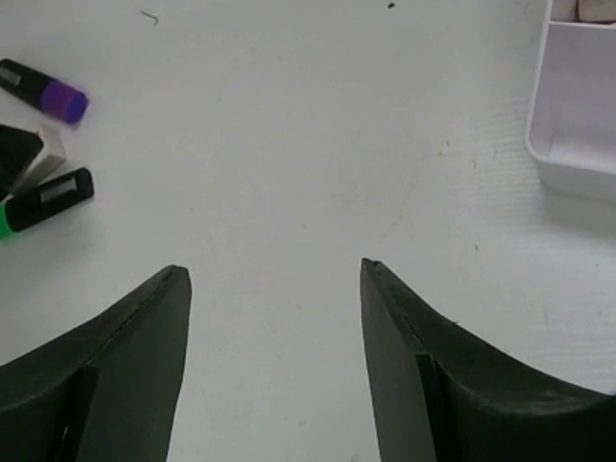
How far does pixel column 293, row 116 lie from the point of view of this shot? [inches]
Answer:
Roughly 14.6 inches.
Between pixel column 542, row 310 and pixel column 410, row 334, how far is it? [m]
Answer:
0.225 meters or so.
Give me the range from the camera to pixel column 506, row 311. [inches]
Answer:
Estimated at 12.0 inches.
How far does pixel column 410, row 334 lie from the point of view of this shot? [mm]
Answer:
The camera is 97 millimeters from pixel column 410, row 334.
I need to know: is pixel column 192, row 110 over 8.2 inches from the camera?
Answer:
Yep
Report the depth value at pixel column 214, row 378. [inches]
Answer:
14.6 inches.
